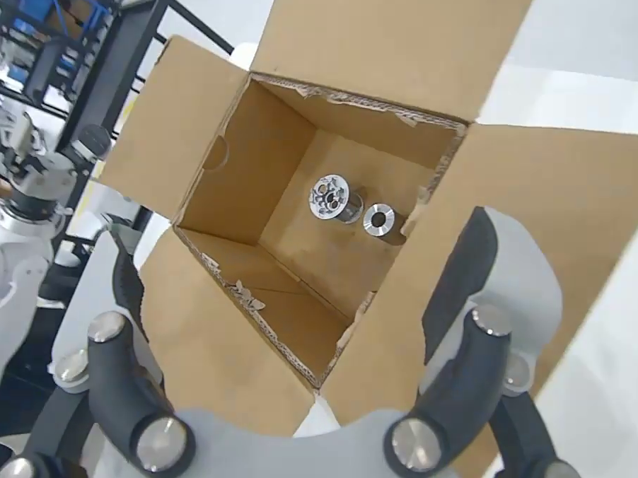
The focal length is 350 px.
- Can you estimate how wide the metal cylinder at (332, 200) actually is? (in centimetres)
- Approximately 7.3cm.
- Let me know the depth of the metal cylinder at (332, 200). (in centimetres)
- Approximately 43.8cm.
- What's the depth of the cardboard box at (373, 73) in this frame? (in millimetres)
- Approximately 306mm.
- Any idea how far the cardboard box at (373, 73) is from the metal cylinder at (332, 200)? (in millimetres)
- Approximately 178mm.
